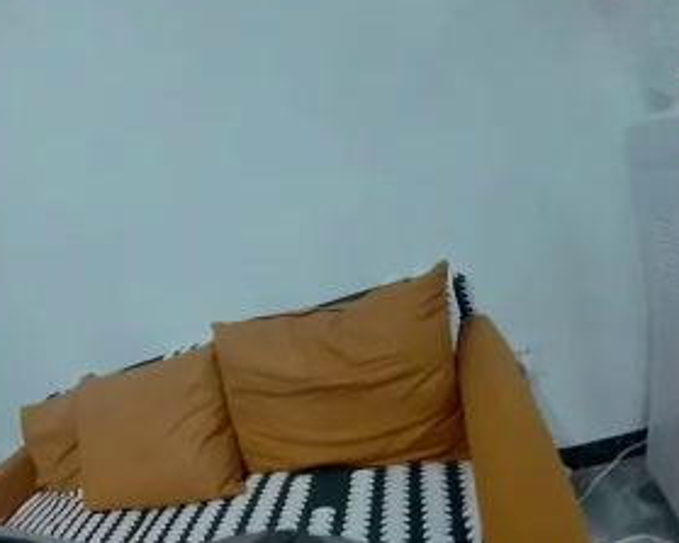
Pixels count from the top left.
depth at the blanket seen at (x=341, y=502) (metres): 0.560
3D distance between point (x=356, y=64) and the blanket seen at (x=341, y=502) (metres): 0.839
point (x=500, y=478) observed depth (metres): 0.350
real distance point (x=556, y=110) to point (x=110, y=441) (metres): 1.224
